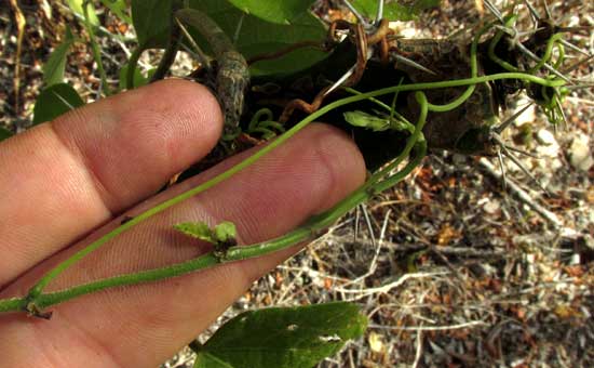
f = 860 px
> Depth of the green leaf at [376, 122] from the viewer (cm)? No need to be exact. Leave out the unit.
16
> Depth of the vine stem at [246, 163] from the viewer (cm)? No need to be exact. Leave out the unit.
17
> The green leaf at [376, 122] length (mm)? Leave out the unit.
13
